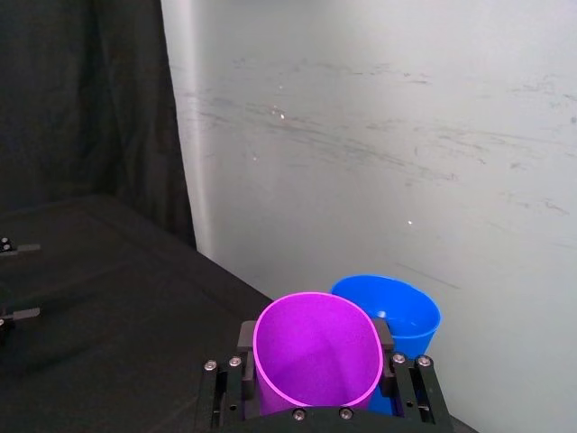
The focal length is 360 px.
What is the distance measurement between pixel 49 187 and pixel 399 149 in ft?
2.386

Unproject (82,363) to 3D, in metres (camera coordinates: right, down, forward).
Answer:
(-0.217, 0.154, 0.371)

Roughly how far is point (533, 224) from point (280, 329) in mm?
496

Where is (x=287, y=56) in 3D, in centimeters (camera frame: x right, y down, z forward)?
(-0.1, -32.4, 71.2)

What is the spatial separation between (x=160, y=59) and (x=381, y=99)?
53.1cm

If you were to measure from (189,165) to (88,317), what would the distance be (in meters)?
0.657

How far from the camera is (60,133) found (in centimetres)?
74.5

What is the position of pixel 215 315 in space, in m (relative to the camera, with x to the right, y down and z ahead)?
(-0.092, 0.125, 0.450)

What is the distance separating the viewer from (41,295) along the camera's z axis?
46.8cm

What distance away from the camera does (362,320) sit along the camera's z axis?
0.507 feet

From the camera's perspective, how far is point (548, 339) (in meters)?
0.539

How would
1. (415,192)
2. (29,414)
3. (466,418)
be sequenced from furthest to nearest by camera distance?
(466,418) > (415,192) > (29,414)

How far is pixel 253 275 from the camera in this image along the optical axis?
1.022 m

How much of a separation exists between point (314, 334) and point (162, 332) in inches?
12.16

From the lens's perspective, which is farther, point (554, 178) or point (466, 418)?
point (466, 418)

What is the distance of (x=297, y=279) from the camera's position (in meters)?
0.895

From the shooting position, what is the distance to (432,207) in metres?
0.601

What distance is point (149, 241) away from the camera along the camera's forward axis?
0.614 metres

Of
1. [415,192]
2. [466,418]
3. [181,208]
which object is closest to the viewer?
[415,192]

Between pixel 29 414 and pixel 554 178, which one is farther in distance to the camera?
pixel 554 178

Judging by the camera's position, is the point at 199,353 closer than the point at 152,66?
Yes

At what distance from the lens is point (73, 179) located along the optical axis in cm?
79.5

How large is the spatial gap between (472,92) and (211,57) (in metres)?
0.614
